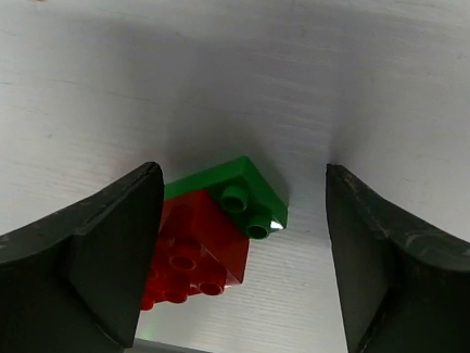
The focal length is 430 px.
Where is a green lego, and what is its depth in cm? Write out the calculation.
Pixel: (236, 184)
Opposite edges: (196, 174), (287, 215)
Apparent size = sqrt((287 - 196)^2 + (215 - 174)^2) = 100 px
Physical size: about 3.7 cm
Distance = focal length * physical size / apparent size = 430 * 3.7 / 100 = 15.9 cm
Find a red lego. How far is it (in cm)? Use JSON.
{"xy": [202, 249], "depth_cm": 14.0}
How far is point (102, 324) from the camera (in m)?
0.093
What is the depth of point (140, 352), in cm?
27.0
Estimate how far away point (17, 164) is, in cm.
16.7
